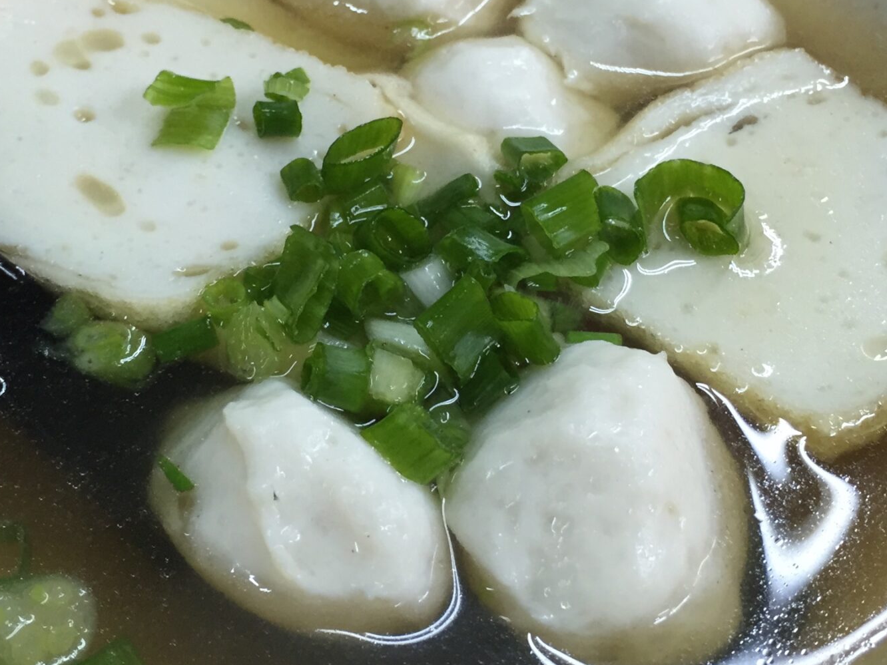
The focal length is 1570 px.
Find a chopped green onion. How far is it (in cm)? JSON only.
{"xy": [694, 206], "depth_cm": 16.3}
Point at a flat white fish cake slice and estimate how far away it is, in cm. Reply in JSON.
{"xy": [90, 141], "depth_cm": 16.9}
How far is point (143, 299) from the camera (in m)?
0.159
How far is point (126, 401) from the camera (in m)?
0.155
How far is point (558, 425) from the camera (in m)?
0.140
